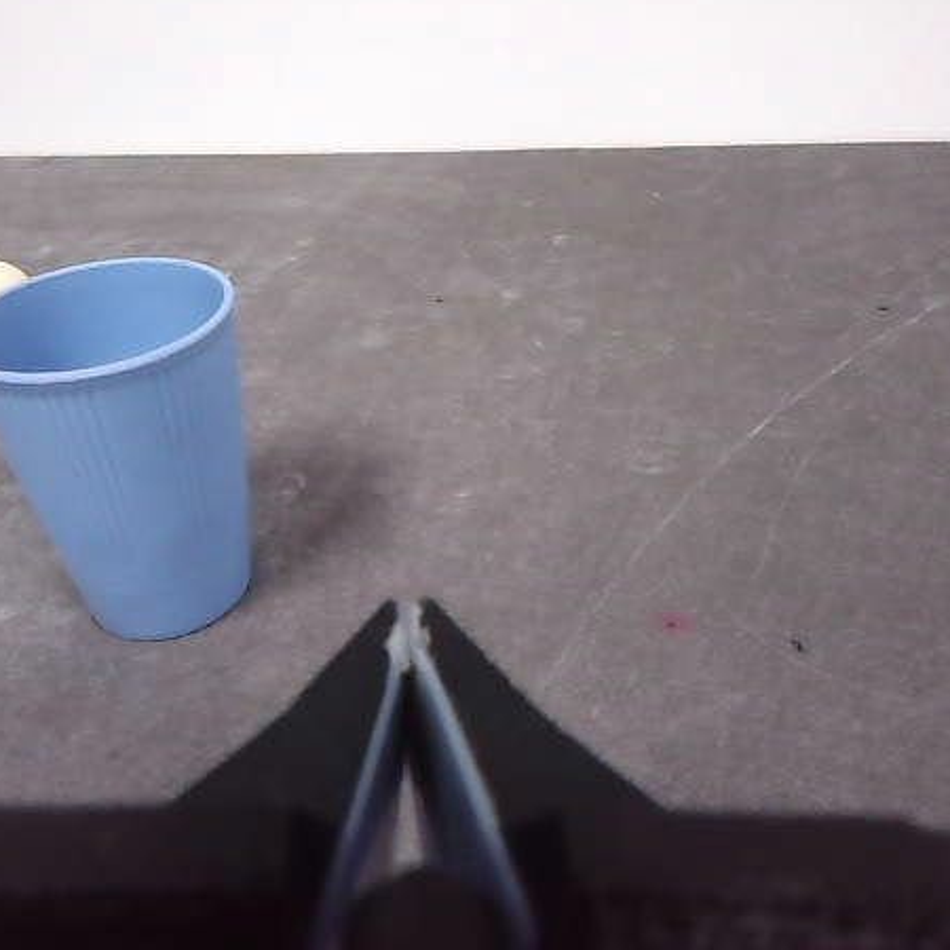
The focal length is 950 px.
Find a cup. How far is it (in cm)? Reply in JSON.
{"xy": [131, 465], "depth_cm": 27.2}
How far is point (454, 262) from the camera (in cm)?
56.6
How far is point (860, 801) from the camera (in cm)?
24.3
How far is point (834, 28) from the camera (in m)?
0.650
